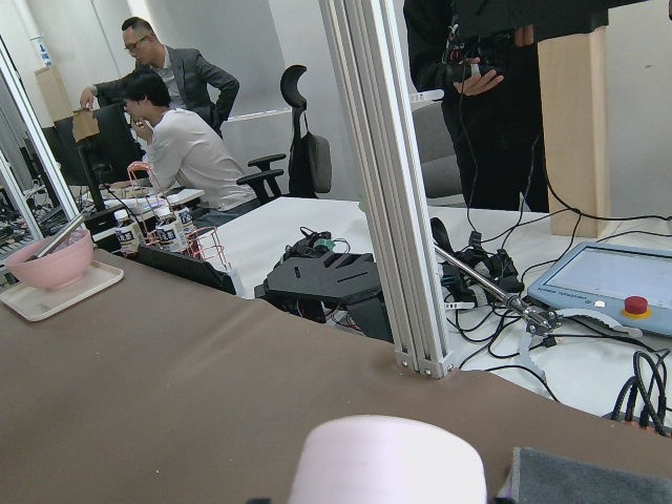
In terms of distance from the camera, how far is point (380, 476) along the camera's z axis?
129 millimetres

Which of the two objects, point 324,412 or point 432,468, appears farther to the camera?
point 324,412

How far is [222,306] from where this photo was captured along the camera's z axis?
874mm

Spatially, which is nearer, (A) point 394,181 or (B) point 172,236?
(A) point 394,181

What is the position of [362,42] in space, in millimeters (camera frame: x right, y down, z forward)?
(23, -185, 431)

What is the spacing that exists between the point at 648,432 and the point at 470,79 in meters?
0.966

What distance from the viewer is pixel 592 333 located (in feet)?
2.349

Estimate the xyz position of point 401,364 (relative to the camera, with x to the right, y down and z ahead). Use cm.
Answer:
(7.8, 13.9, 58.8)

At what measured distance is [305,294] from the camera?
797mm

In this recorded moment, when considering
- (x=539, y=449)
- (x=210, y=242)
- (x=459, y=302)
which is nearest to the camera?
(x=539, y=449)

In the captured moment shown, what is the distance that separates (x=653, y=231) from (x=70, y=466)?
3.368 feet

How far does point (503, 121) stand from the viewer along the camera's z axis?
1.348 metres

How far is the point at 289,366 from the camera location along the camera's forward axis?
653mm

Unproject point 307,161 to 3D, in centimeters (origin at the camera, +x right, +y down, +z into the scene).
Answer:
(-15.9, -46.9, 255.0)

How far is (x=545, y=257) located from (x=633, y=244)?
0.511 feet

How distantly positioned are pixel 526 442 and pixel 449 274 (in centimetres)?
44.4

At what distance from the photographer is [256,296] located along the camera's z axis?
86.4cm

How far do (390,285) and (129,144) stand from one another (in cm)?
182.9

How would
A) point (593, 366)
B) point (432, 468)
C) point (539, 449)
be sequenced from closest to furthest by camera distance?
point (432, 468), point (539, 449), point (593, 366)

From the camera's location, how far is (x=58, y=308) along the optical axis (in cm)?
104.1

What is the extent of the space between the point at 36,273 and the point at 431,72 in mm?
1123

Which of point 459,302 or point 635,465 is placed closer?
point 635,465

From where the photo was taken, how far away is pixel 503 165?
4.683ft
